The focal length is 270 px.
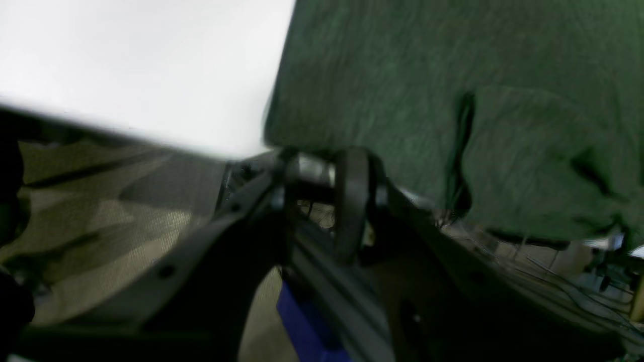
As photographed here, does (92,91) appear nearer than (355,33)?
Yes

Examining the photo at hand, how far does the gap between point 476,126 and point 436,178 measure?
0.150ft

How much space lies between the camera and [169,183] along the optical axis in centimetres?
74.5

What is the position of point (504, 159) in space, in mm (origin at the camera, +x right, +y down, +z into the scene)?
(129, -18, 198)

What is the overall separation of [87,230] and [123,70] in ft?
2.706

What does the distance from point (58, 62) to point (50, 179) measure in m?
0.792

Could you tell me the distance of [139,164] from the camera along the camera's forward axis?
70.2 centimetres

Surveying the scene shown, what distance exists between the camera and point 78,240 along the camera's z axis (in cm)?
67.9

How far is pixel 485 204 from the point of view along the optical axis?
201 mm

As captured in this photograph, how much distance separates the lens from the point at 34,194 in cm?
62.0

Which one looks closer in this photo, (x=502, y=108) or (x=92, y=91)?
(x=92, y=91)

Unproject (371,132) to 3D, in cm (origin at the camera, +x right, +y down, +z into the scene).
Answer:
(2.3, -2.7, 14.5)

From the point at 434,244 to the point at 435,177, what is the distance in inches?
4.38

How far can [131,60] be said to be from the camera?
85mm

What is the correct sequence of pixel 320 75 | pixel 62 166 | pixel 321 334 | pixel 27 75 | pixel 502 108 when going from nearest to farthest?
pixel 27 75
pixel 320 75
pixel 502 108
pixel 321 334
pixel 62 166

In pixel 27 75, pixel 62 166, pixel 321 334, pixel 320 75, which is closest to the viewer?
pixel 27 75

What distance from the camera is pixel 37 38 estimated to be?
0.246 ft

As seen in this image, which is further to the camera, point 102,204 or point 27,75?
point 102,204

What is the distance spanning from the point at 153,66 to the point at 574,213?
34.1 cm

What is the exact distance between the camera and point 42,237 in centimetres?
64.4

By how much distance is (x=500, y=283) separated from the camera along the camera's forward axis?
2.40 inches

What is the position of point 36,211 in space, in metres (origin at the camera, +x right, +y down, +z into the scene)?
(-0.682, 0.066, 0.629)

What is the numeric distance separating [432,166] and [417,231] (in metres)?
0.106
